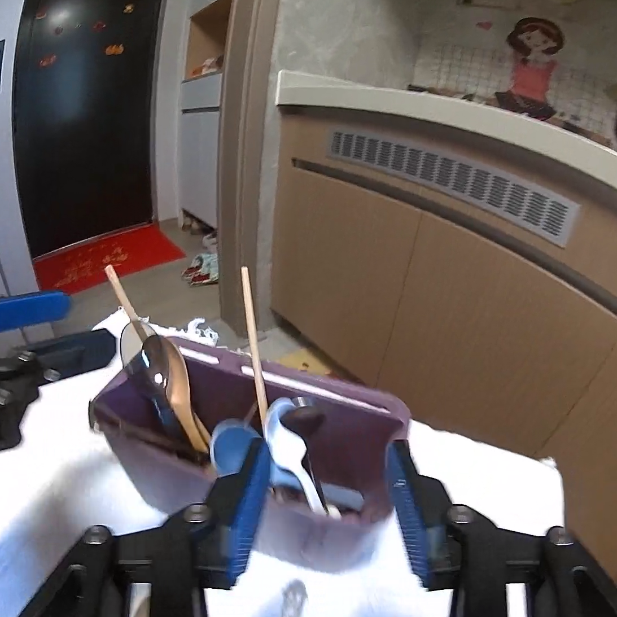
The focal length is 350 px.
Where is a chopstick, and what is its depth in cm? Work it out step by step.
Pixel: (245, 272)
Edge pixels: (242, 266), (264, 420)
Span in pixels = √((264 − 242)² + (420 − 266)²) = 156 px
Physical span ≈ 10.0 cm
Depth = focal length × physical span / span in pixels = 350 × 10.0 / 156 = 22.4 cm
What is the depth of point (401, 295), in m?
0.765
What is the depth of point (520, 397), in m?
0.612
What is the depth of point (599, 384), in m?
0.467
